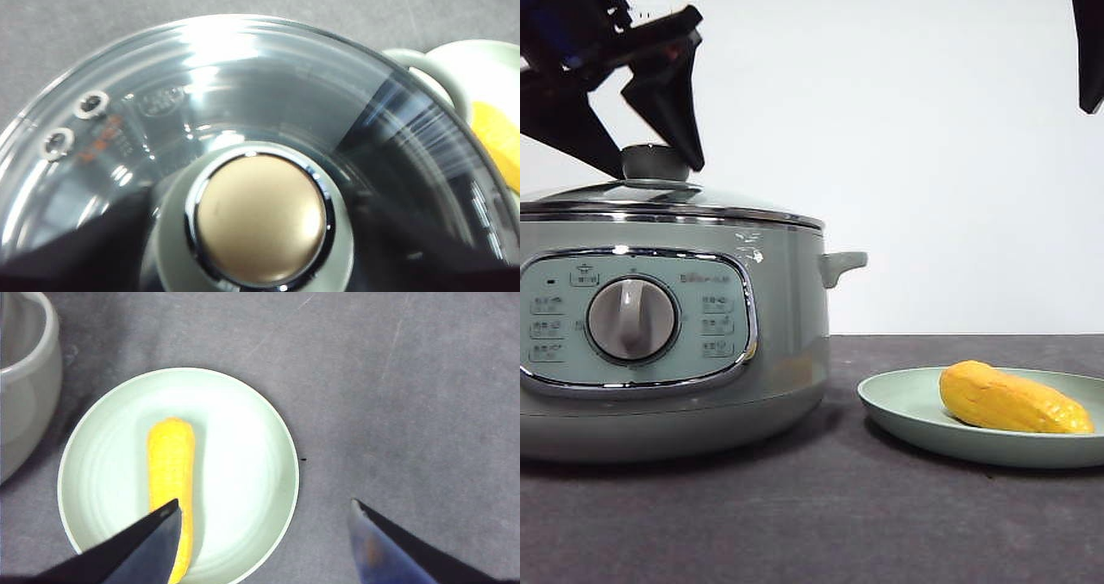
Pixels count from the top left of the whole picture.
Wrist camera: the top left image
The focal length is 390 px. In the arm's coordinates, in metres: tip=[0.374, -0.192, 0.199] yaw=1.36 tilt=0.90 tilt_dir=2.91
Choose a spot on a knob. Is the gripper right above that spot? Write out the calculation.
Knob: pixel (261, 223)
Going straight down, the gripper lands at: (250, 195)
Error right in the picture ≈ 0.001 m
Error up in the picture ≈ -0.023 m
Picture right, in the arm's axes = (cos(yaw), sin(yaw)) = (cos(1.36), sin(1.36)) = (0.209, 0.978)
Picture up, in the arm's axes = (-sin(yaw), cos(yaw)) = (-0.978, 0.209)
Move = error right · picture right + error up · picture up = 0.001 · (0.209, 0.978) + (-0.023) · (-0.978, 0.209) = (0.023, -0.004) m
Goal = tip + move = (0.374, -0.192) + (0.023, -0.004) = (0.397, -0.196) m
Length of the move = √(0.023² + (-0.004)²) = 0.023 m
Lined up (within 0.02 m)? 0.023 ≥ 0.02, so no
